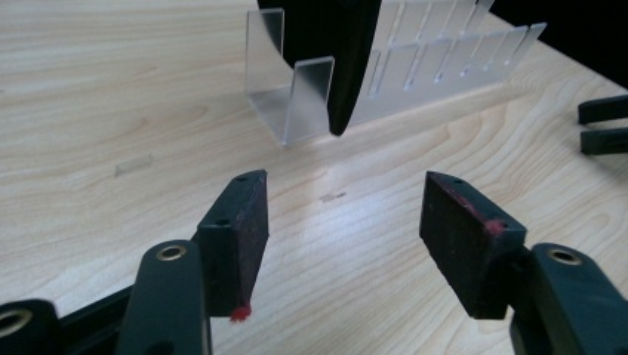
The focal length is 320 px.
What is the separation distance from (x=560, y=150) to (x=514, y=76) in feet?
0.429

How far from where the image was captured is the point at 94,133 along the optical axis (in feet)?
0.677

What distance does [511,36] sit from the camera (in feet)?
0.980

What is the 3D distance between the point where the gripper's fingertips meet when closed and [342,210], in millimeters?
96

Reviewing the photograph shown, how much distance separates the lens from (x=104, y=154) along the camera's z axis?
0.198 meters

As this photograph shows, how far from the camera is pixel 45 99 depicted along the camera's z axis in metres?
0.217

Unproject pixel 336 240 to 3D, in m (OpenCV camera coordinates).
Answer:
(0.013, 0.037, 0.191)

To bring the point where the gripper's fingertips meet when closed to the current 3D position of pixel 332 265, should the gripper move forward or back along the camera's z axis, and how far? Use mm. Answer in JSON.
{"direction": "forward", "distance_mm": 68}

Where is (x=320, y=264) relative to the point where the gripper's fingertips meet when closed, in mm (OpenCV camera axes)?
(-6, 42, 67)

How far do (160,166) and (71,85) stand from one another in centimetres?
10.5

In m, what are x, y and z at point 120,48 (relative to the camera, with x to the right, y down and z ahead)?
(-0.166, -0.112, 0.271)

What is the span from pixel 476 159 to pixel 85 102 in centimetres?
30.2

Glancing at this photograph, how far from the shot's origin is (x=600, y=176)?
28.5 centimetres

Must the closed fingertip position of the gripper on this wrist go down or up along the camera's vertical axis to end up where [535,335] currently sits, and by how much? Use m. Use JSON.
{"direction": "down", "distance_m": 0.025}

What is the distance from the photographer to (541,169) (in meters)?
0.275

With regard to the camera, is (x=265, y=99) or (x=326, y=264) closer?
(x=326, y=264)

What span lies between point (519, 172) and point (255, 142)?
0.219m

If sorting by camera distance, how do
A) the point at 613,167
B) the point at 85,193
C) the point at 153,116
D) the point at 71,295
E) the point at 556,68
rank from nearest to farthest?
1. the point at 71,295
2. the point at 85,193
3. the point at 153,116
4. the point at 613,167
5. the point at 556,68

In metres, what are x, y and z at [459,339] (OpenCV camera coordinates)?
(0.076, 0.084, 0.167)

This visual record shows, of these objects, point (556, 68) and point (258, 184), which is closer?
point (258, 184)

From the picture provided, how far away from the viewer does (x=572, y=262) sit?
6.1 cm

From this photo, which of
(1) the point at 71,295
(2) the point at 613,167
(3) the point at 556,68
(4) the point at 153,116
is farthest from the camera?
(3) the point at 556,68

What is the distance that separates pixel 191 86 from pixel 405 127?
0.180 m

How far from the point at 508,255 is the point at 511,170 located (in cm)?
23.3

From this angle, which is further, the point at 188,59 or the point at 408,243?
the point at 188,59

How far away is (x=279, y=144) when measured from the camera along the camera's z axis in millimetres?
234

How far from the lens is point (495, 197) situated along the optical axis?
24.1cm
